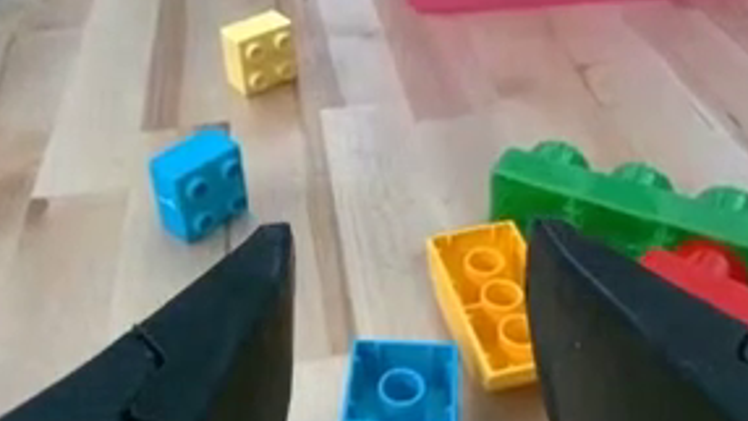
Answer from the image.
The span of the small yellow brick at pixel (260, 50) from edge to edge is 3.5 centimetres.
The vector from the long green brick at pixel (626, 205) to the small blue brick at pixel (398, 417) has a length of 11.0 centimetres.
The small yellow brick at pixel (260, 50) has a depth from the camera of 42.1 centimetres.
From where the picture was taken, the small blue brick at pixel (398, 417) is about 23.2 centimetres away.
